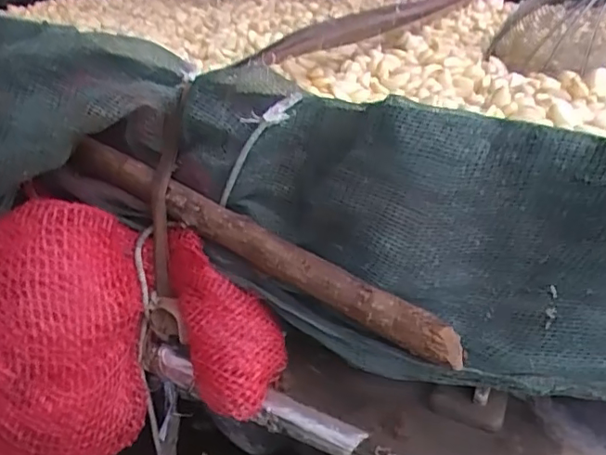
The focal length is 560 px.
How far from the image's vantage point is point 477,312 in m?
0.33

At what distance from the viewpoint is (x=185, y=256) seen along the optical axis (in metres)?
0.37

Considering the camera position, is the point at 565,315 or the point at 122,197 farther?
the point at 122,197

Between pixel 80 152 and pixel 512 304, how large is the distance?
30.1 centimetres

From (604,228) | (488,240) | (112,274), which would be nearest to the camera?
(604,228)

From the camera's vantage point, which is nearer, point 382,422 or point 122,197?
point 382,422

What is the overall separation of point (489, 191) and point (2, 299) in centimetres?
28.1

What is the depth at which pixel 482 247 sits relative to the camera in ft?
1.04

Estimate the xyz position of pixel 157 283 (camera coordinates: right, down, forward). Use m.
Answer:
(-0.100, 0.038, 0.385)

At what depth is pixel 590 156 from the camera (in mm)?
284

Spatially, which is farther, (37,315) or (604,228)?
(37,315)

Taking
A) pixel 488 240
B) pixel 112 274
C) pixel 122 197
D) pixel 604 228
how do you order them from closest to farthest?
pixel 604 228, pixel 488 240, pixel 112 274, pixel 122 197

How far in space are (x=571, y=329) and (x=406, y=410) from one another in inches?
4.55

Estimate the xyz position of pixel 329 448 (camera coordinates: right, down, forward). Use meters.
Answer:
(0.017, 0.136, 0.344)

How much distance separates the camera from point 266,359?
13.51 inches

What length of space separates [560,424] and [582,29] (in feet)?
1.79

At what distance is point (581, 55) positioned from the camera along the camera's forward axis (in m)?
0.68

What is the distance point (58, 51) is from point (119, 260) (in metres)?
0.15

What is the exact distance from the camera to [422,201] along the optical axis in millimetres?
313

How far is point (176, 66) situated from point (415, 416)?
0.30 m

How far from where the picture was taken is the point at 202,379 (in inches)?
13.51

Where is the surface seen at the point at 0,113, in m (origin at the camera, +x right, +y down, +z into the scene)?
(-0.197, -0.074, 0.367)

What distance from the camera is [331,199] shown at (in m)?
0.34
